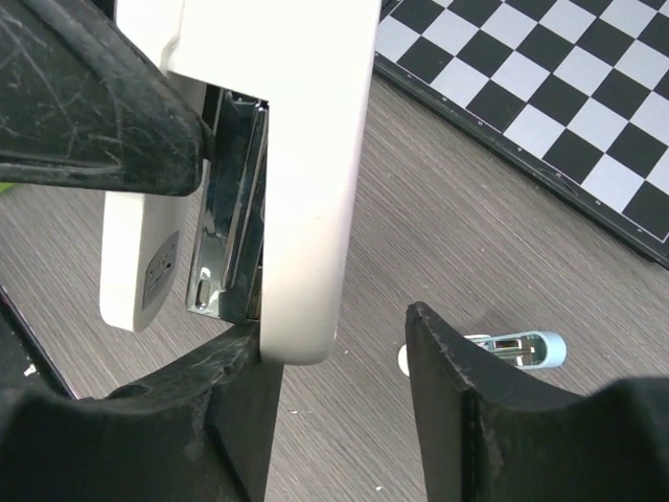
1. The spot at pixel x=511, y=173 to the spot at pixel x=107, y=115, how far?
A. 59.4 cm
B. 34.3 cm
B
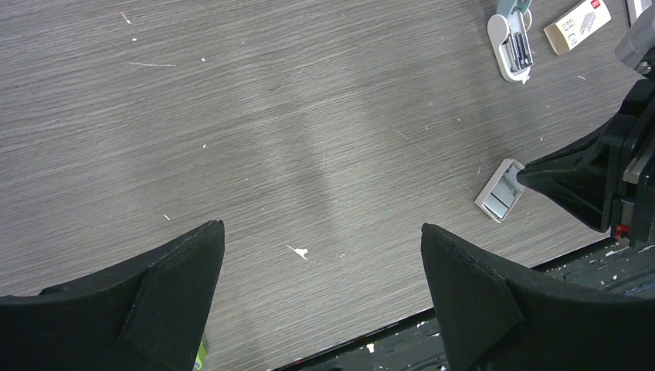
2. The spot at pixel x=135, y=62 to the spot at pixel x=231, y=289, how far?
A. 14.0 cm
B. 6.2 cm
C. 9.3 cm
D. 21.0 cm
D
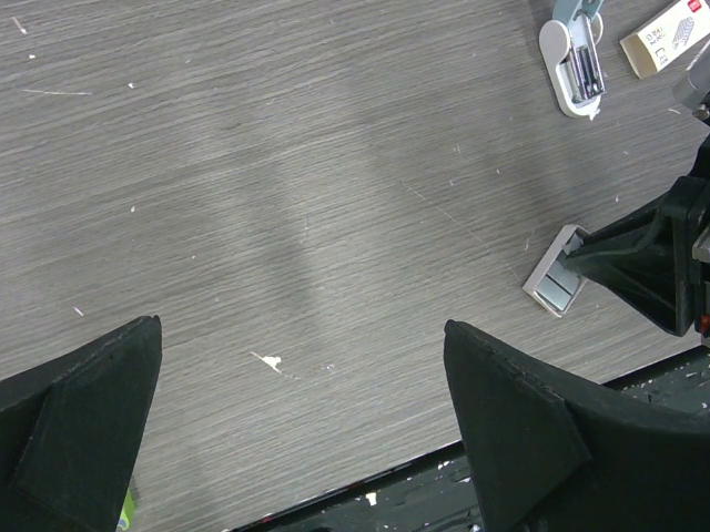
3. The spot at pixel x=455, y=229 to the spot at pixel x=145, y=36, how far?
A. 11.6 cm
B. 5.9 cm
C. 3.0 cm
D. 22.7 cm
D
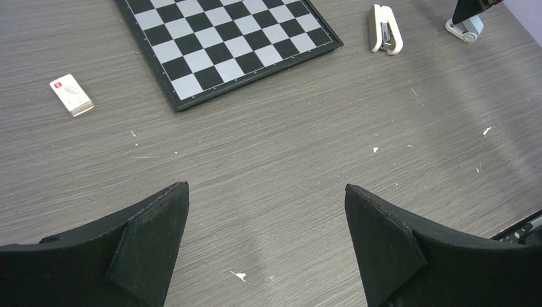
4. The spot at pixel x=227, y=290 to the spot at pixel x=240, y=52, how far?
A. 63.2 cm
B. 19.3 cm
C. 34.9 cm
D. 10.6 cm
C
